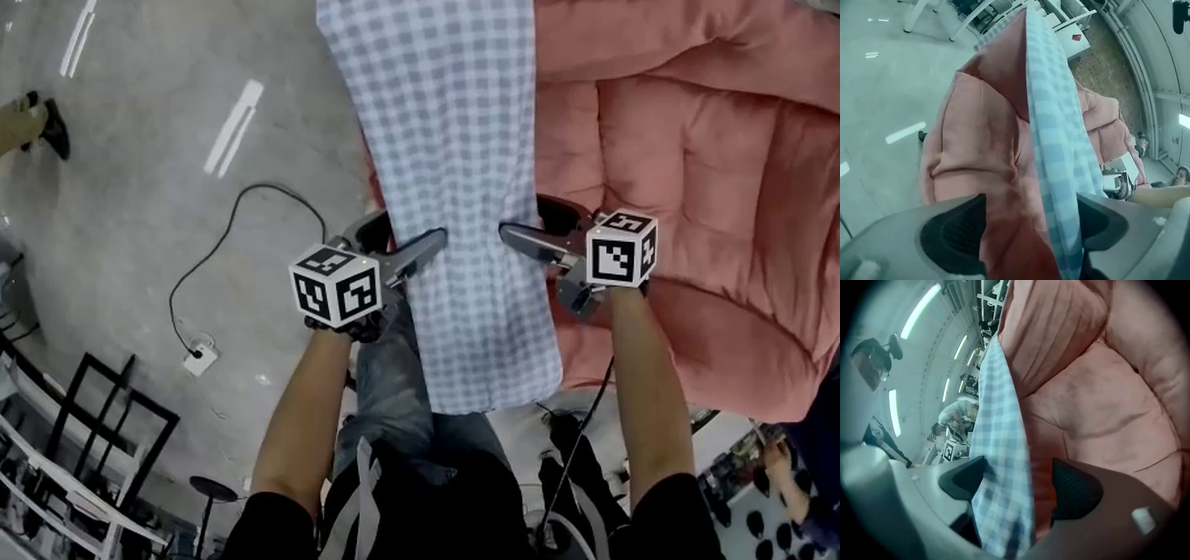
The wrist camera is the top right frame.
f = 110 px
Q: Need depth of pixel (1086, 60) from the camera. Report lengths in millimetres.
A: 1798 millimetres
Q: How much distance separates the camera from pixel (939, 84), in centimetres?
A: 62.6 centimetres
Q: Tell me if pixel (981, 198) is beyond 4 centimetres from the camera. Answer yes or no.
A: yes
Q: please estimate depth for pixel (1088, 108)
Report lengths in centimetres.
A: 39.6 centimetres
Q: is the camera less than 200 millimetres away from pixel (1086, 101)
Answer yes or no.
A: no
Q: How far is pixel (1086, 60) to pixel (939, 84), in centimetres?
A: 276.0 centimetres
